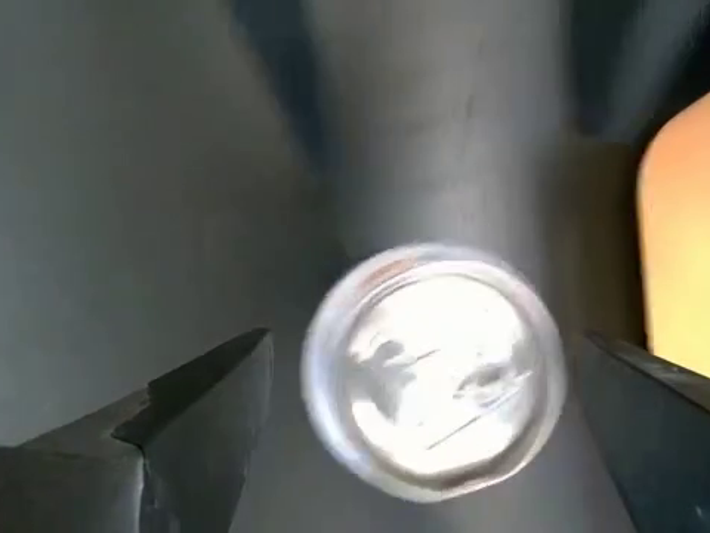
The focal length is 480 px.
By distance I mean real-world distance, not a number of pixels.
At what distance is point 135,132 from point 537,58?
188mm

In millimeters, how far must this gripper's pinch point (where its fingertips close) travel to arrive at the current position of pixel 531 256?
136

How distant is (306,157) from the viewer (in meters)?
0.221

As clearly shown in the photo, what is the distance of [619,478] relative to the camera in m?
0.087

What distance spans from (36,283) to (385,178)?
16.3cm

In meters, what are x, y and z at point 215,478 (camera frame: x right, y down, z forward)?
(-0.023, 0.035, 0.081)

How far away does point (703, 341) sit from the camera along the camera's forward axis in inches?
7.43

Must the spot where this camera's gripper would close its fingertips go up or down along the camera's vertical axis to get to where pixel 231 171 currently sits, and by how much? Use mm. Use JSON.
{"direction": "up", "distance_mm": 62}

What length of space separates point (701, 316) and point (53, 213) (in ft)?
0.919

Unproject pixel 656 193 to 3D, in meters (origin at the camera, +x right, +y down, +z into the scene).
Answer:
(0.137, -0.033, 0.212)

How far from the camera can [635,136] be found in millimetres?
225

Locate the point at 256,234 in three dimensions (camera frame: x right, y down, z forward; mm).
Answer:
(-44, -14, 221)

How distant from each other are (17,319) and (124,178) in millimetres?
78

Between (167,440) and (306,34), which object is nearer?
(167,440)

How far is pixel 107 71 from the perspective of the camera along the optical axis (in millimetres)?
219

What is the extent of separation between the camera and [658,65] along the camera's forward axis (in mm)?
225

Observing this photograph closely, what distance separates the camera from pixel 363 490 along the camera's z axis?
0.223 metres

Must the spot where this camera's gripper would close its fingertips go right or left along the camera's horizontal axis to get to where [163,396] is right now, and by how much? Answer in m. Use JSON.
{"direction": "left", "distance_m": 0.044}

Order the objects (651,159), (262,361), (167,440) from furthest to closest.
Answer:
(651,159), (262,361), (167,440)

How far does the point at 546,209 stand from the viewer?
0.736 feet

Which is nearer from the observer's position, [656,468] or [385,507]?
[656,468]

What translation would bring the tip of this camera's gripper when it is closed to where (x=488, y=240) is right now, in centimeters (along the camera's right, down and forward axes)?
(4.7, -3.1, 11.5)

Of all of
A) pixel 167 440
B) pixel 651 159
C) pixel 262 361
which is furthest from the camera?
pixel 651 159

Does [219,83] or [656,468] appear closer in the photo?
[656,468]

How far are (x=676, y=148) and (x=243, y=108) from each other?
19.0 cm

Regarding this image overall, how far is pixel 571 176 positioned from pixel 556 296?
57 mm

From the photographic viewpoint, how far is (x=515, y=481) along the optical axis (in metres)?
0.225
